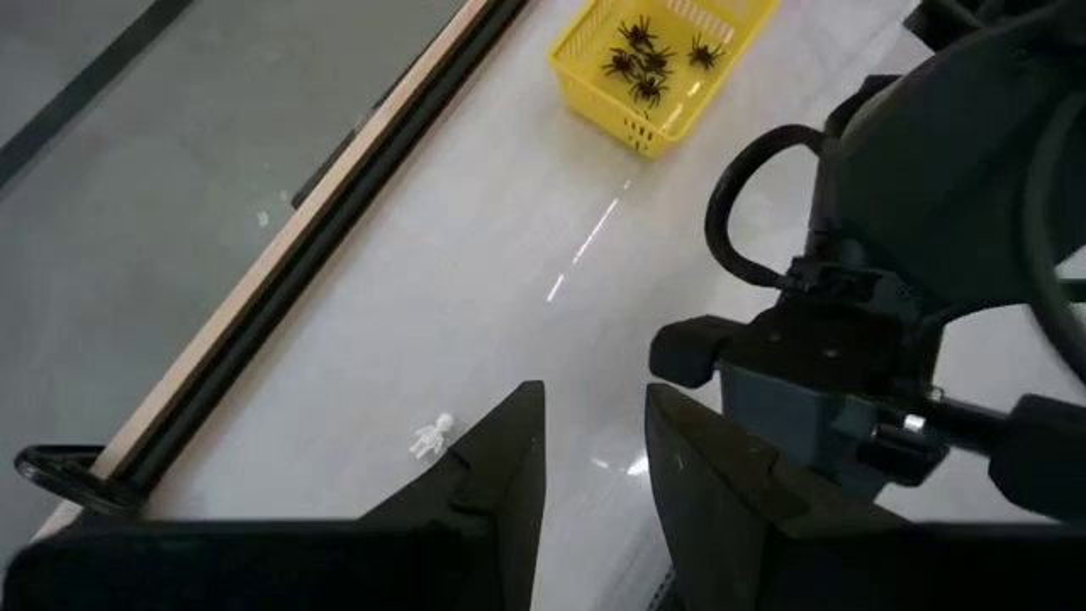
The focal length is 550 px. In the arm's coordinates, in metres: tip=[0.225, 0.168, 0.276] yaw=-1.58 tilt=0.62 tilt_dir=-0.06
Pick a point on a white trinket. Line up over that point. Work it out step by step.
White trinket: pixel (433, 437)
Spot straight below the gripper: (548, 448)
Error right in the image ~ -0.078 m
Error up in the image ~ 0.007 m
Image right, in the arm's axes = (cos(yaw), sin(yaw)) = (cos(-1.58), sin(-1.58)) = (-0.009, -1.000)
Image up, in the arm's axes = (-sin(yaw), cos(yaw)) = (1.000, -0.009)
Move = error right * image right + error up * image up = -0.078 * (-0.009, -1.000) + 0.007 * (1.000, -0.009) = (0.008, 0.078) m
New position = tip + move = (0.225, 0.168) + (0.008, 0.078) = (0.233, 0.246) m
Distance to move = sqrt(0.008**2 + 0.078**2) = 0.078 m
Lined up before moving (within 0.02 m)? 0.078 >= 0.02, so no
